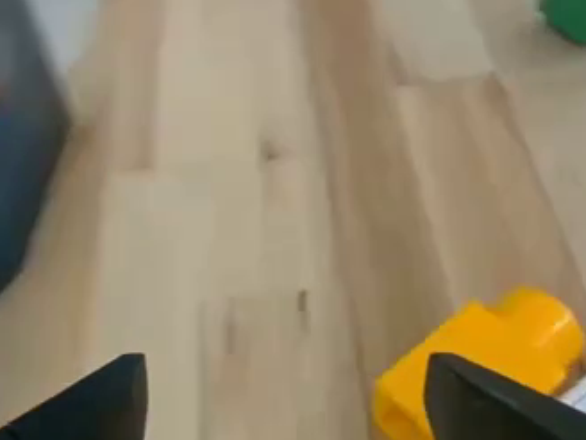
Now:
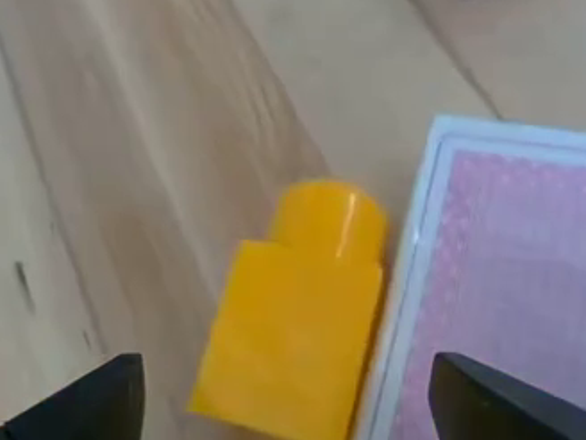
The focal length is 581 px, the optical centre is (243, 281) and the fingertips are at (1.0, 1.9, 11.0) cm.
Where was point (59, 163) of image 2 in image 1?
[353, 227]
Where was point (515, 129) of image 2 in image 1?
out of view
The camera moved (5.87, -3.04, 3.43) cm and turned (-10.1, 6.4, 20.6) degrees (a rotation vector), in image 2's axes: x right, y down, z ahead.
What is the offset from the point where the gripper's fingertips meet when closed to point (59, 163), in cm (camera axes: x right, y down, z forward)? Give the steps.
Match in image 1: (353, 227)
Lens distortion: small
Corrected for the turn = (353, 227) rotated by (10.1, -6.4, -20.6) degrees = (246, 99)
Disparity in x = 246 - 59 = 187 px
Pixels from centre = 246 - 243 = 3 px
Depth = (focal length × move right - pixels from centre × move ahead) / disparity = (581 × 5.87 - 3 × 3.43) / 187 = (3410.47 - 10.29) / 187 = 3400.18 / 187 = 18.2 cm
Right of the camera = (x - centre x) × depth / focal length = (59 - 243) × 18.2 / 581 = -5.8 cm
Down from the camera = (y - centre y) × depth / focal length = (163 - 281) × 18.2 / 581 = -3.7 cm
Offset = (right, down, depth) - fingertips = (-5.8, -3.7, 18.2) - (1.0, 1.9, 11.0) = (-6.8, -5.6, 7.2) cm
Would the fingertips close on that exact spot? no
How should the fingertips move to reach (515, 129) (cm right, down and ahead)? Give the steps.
Match in image 1: out of view, so can't triangulate
Depth by eye ≈ 12.8 cm
Right of the camera = (x - centre x) × depth / focal length = (515 - 243) × 12.8 / 581 = 6.0 cm
Down from the camera = (y - centre y) × depth / focal length = (129 - 281) × 12.8 / 581 = -3.3 cm
Offset = (right, down, depth) - fingertips = (6.0, -3.3, 12.8) - (1.0, 1.9, 11.0) = (5.0, -5.2, 1.8) cm
Would the fingertips close on that exact spot? no
